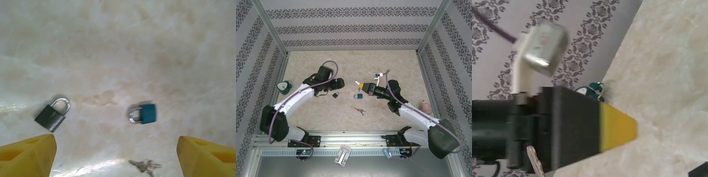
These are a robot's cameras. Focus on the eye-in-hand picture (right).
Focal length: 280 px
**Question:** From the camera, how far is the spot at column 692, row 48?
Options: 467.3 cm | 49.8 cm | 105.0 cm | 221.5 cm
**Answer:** 49.8 cm

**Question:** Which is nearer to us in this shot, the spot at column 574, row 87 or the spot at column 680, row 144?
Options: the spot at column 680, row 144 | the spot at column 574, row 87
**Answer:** the spot at column 680, row 144

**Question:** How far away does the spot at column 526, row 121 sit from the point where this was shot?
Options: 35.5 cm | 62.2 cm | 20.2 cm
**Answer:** 20.2 cm

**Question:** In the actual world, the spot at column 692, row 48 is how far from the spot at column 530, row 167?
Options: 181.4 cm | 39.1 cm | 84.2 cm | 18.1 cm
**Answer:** 39.1 cm

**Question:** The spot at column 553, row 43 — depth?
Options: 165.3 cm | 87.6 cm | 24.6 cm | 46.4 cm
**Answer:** 24.6 cm

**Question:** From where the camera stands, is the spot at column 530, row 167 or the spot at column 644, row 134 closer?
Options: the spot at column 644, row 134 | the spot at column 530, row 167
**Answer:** the spot at column 530, row 167

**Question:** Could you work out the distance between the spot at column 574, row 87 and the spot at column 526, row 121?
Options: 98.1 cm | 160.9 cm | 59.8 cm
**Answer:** 59.8 cm

